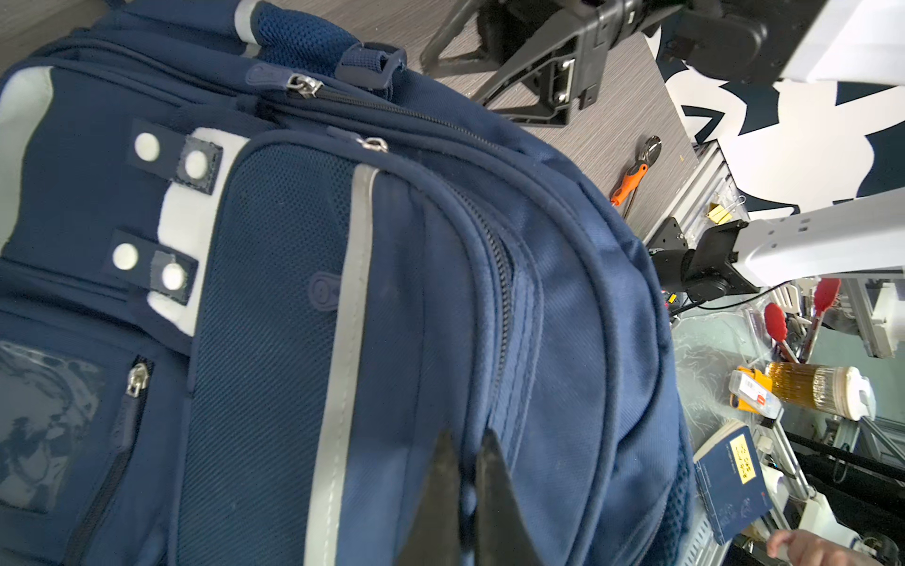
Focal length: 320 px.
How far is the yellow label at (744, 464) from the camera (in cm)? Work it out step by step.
Actual size ≈ 8.8 cm
Endpoints: (736, 437), (749, 480)
Apparent size = √((749 − 736)² + (480 − 437)²) = 45 px
Distance = focal length × actual size / apparent size = 320 × 8.8 / 45 = 62.6 cm
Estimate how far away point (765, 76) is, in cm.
20.3
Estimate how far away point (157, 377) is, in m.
0.149
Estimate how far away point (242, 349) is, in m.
0.127
